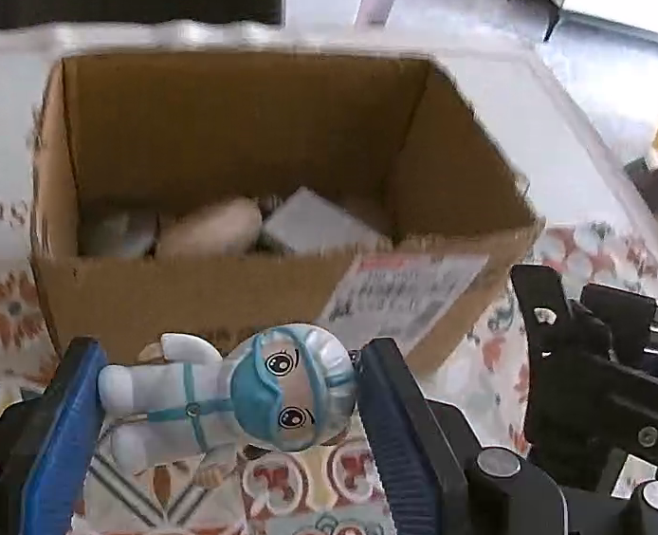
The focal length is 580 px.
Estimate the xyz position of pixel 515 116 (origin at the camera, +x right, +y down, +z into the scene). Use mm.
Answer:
(201, -153, 580)

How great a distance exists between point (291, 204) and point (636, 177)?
475 mm

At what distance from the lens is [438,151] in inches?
13.70

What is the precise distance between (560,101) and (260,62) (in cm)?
44.8

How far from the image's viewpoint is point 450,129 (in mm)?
332

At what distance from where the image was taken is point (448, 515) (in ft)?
0.23

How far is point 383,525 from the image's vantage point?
318 millimetres

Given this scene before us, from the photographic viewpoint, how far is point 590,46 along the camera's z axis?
91.53 inches

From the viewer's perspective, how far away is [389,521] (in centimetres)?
32.0

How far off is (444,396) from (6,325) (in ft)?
0.94

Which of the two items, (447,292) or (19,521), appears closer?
(19,521)

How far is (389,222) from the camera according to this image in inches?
16.34

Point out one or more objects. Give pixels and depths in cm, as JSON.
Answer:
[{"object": "cardboard box", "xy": [447, 243], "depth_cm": 24.7}, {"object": "small figurine", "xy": [229, 399], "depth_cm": 9.8}]

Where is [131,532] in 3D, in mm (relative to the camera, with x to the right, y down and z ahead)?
(-101, 147, 281)

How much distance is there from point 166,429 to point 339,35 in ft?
1.88

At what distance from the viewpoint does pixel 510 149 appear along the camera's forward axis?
54.7 cm

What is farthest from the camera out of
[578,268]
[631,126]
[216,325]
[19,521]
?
[631,126]

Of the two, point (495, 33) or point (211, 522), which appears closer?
point (211, 522)
